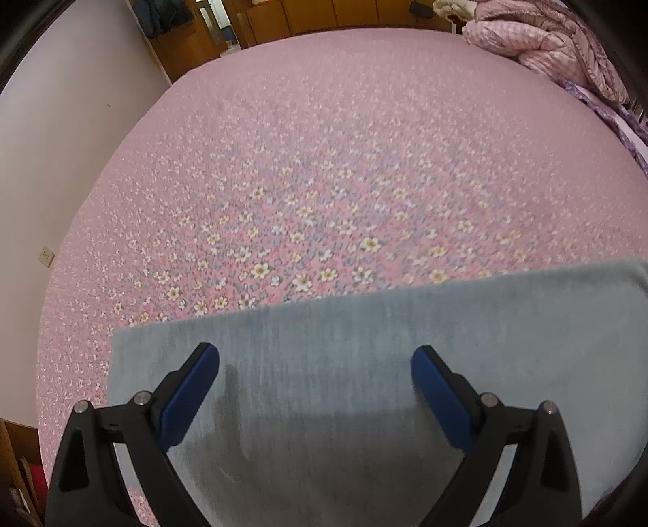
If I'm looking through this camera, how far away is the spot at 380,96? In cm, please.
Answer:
24.6
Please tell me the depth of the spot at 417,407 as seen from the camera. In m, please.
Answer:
0.104
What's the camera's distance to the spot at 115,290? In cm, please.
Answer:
18.2
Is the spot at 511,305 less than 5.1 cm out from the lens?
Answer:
No
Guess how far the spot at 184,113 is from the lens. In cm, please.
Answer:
36.0
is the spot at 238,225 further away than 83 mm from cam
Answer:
Yes
